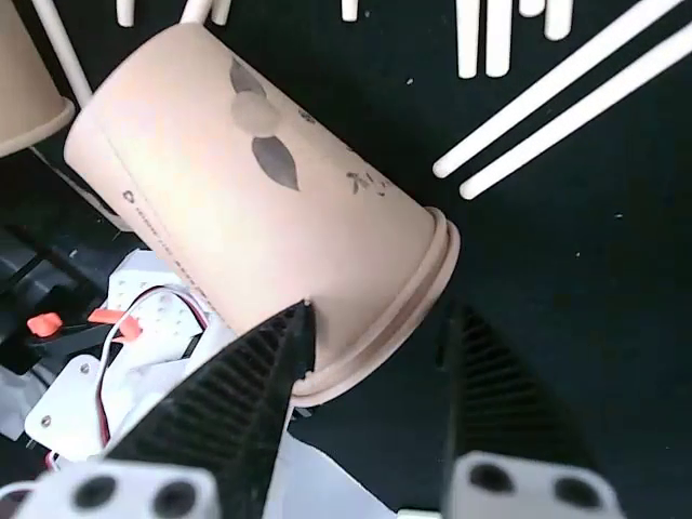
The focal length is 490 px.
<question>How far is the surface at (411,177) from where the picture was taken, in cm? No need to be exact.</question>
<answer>16 centimetres</answer>
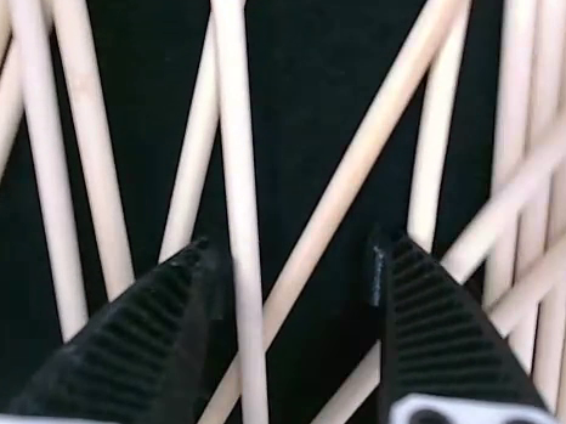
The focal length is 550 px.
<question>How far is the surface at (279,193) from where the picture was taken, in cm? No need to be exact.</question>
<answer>12 centimetres</answer>
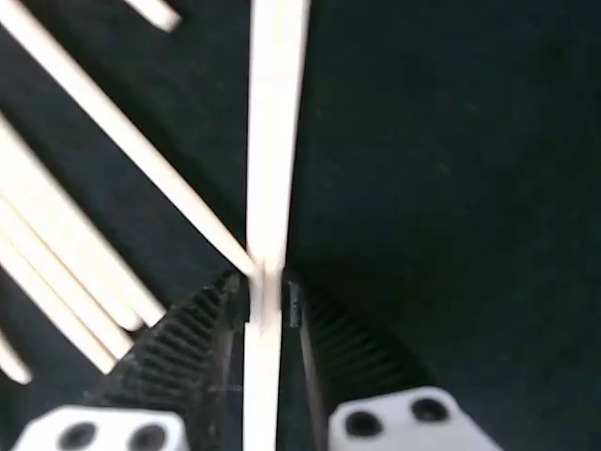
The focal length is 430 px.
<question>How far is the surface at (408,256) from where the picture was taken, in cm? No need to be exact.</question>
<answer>12 centimetres</answer>
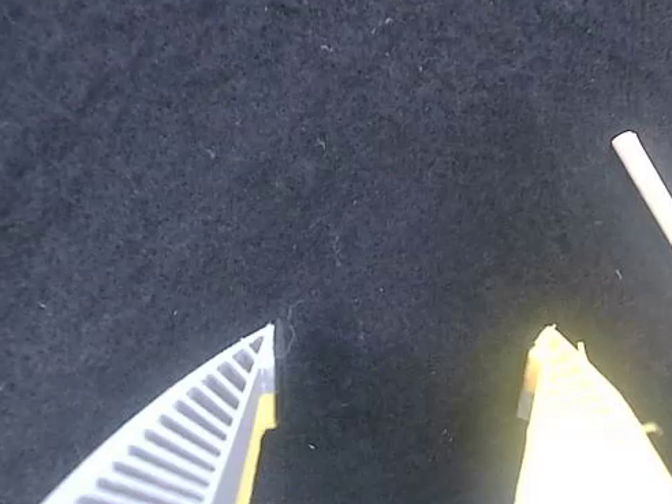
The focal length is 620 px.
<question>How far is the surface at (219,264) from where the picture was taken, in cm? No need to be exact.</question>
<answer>15 centimetres</answer>
